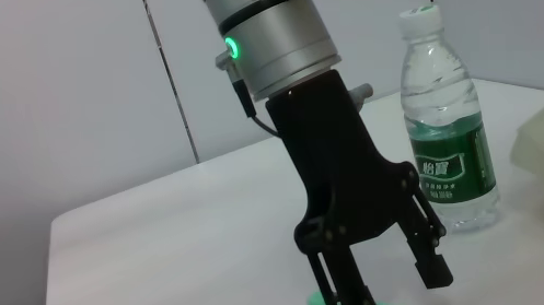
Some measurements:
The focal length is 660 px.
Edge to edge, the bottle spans 0.058 m.
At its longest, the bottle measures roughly 0.180 m.
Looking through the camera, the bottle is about 0.501 m away.
